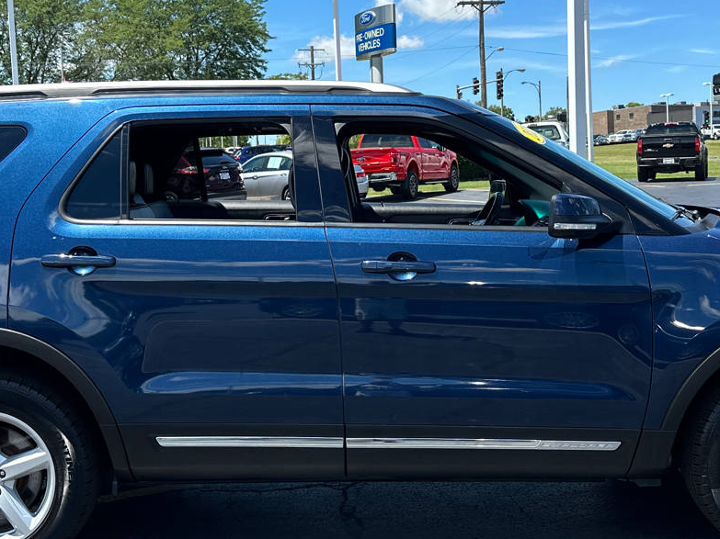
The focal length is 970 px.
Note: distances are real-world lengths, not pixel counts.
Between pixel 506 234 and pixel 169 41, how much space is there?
164 ft

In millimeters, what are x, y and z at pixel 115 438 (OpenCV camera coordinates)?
(-894, 614, 3601)

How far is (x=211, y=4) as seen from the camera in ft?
170

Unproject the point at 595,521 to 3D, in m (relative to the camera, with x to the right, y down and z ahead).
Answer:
(0.98, 1.04, 4.15)

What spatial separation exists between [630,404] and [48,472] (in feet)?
7.03

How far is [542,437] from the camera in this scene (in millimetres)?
3542

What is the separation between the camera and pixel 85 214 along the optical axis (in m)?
3.62

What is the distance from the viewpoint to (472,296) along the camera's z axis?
3481mm

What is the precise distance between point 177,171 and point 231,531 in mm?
1559

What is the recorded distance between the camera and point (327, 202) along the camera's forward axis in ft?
11.8

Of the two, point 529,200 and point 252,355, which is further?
point 529,200

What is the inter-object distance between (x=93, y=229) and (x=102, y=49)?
171ft

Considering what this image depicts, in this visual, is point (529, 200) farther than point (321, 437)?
Yes

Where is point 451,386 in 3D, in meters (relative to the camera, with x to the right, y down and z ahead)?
(0.33, 0.41, 3.51)

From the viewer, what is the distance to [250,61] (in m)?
53.6

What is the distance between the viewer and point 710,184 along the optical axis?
27.2 metres

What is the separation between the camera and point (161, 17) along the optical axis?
51.6 metres

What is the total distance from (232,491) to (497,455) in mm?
1590

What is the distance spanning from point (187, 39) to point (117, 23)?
386cm

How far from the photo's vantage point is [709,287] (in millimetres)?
3487
